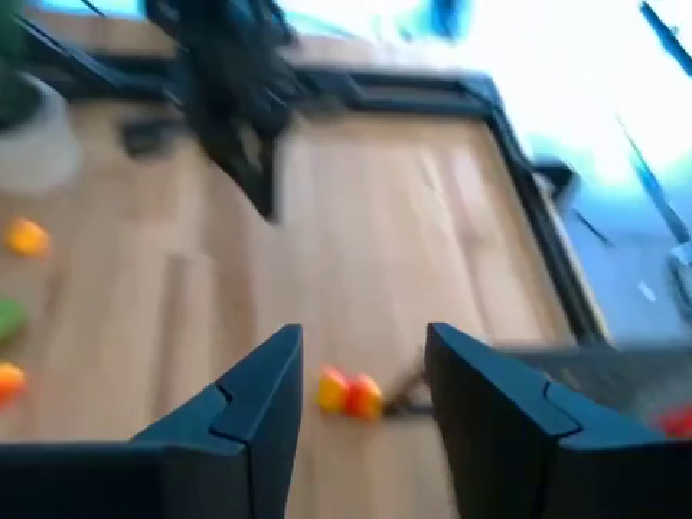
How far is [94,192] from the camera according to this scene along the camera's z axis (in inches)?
19.02

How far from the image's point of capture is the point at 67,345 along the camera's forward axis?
0.391 metres

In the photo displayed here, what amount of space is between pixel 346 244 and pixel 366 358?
0.424ft

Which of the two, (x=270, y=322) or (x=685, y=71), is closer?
(x=270, y=322)

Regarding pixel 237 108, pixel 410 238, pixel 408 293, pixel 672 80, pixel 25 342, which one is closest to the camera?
pixel 237 108

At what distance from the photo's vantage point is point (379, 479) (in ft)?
1.229

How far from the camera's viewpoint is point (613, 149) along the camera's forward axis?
2.051 m

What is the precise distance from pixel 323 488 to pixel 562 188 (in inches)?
17.79

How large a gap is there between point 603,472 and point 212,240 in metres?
0.459

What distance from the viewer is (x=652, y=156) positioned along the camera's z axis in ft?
6.762

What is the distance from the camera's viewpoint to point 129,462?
0.034 meters

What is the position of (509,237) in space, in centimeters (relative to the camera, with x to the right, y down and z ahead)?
(18.7, -2.6, 54.3)

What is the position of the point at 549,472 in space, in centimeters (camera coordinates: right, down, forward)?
(2.6, 2.7, 6.0)

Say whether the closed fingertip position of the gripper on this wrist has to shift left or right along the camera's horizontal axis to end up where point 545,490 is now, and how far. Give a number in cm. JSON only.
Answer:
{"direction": "right", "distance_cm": 1.9}

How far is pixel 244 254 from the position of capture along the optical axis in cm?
47.3

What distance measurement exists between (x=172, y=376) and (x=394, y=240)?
264mm

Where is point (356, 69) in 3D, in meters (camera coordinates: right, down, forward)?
(0.014, -0.265, 0.652)

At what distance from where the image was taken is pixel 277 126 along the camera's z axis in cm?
34.9

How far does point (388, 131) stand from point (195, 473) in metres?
0.606

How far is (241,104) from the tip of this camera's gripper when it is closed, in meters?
0.277

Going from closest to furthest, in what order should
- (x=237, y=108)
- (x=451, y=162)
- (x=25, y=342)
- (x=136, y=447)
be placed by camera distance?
(x=136, y=447) < (x=237, y=108) < (x=25, y=342) < (x=451, y=162)

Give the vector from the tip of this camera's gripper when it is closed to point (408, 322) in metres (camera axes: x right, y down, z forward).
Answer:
(0.055, 0.043, 0.350)

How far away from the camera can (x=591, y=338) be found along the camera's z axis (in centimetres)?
46.4

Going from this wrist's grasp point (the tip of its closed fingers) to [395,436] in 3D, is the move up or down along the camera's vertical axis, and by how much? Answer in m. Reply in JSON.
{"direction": "down", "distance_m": 0.131}

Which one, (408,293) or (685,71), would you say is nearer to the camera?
(408,293)

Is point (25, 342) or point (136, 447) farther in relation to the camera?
point (25, 342)

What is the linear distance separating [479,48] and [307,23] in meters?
0.272
